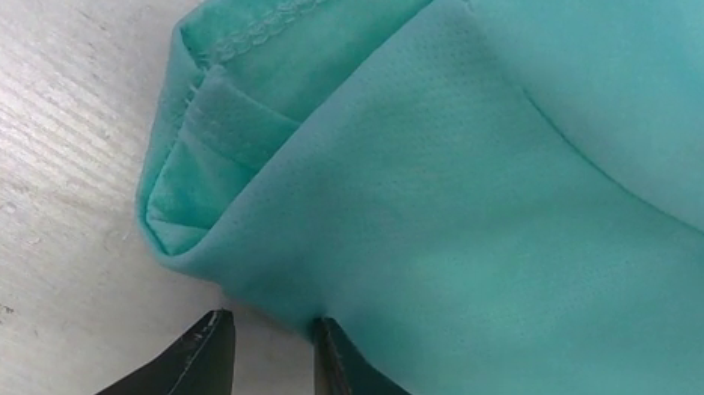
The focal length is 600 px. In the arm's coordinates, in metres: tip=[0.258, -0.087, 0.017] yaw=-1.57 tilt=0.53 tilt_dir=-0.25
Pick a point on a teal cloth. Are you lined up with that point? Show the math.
Teal cloth: pixel (472, 131)
Where the gripper would land: (270, 324)
Gap right in the picture ≈ 0.045 m
Gap up in the picture ≈ 0.049 m
Picture right, in the arm's axes = (cos(yaw), sin(yaw)) = (cos(-1.57), sin(-1.57)) = (0.001, -1.000)
Picture up, in the arm's axes = (-sin(yaw), cos(yaw)) = (1.000, 0.001)
Move = gap right * picture right + gap up * picture up = 0.045 * (0.001, -1.000) + 0.049 * (1.000, 0.001) = (0.049, -0.045) m
New position = tip + move = (0.258, -0.087) + (0.049, -0.045) = (0.307, -0.132) m
Distance to move = sqrt(0.049^2 + (-0.045)^2) = 0.067 m
Lined up (within 0.02 m)? 0.067 >= 0.02, so no
